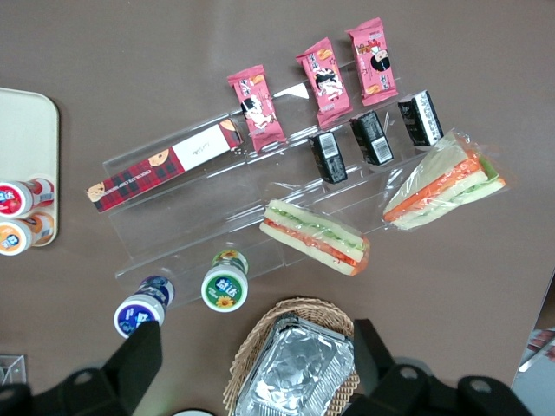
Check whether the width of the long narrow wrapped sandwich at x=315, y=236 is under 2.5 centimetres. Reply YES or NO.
NO
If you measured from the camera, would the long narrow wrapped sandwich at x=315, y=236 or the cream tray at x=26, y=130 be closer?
The long narrow wrapped sandwich
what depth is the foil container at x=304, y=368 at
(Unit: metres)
Roughly 0.614 metres
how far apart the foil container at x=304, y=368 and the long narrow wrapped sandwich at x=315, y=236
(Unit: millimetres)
Roughly 336 millimetres
